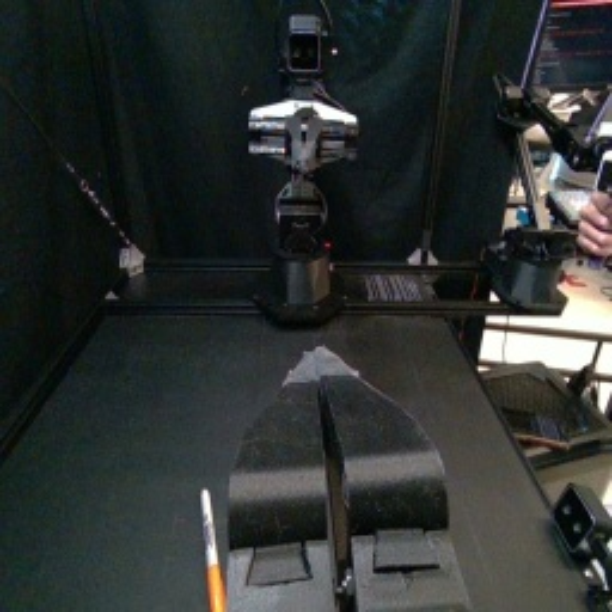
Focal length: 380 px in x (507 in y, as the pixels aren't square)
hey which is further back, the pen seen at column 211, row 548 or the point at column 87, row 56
The point at column 87, row 56
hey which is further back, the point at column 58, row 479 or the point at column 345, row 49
The point at column 345, row 49
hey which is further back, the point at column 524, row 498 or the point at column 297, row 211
The point at column 297, row 211
